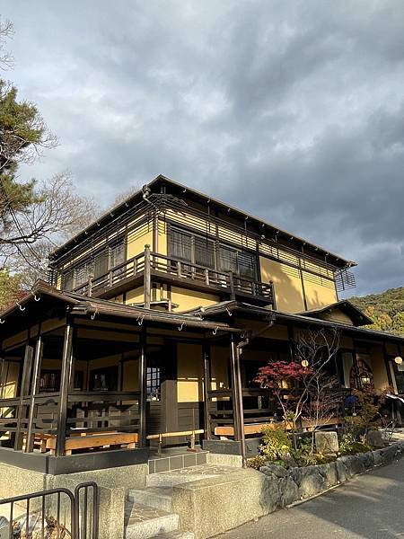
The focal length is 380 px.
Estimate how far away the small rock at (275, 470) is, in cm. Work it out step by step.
Endpoints: (266, 466), (287, 473)
Real size ≈ 39.5 cm
Size in pixels = √((287 - 266)² + (473 - 466)²) = 22 px
Depth = focal length · real size / size in pixels = 380 · 39.5 / 22 = 682.3 cm
